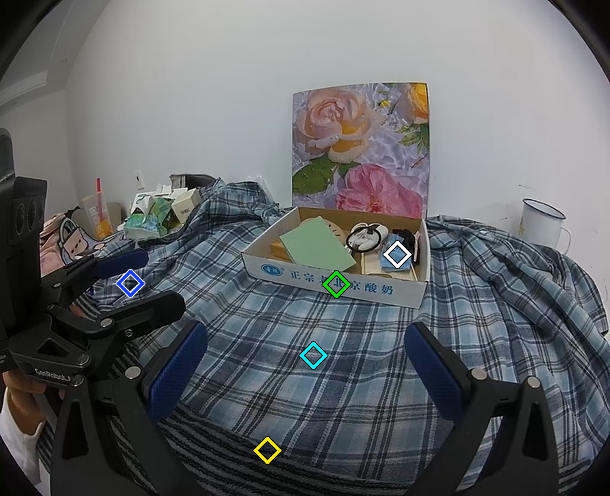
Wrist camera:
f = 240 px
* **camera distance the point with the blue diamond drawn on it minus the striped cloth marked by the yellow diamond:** 20.2 cm
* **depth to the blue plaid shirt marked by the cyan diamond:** 20.5 cm
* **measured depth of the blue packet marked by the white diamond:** 28.6 cm
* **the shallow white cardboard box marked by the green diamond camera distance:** 26.7 cm
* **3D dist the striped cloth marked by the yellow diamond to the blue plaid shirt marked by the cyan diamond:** 10.2 cm
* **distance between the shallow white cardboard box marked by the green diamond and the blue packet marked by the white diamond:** 9.1 cm
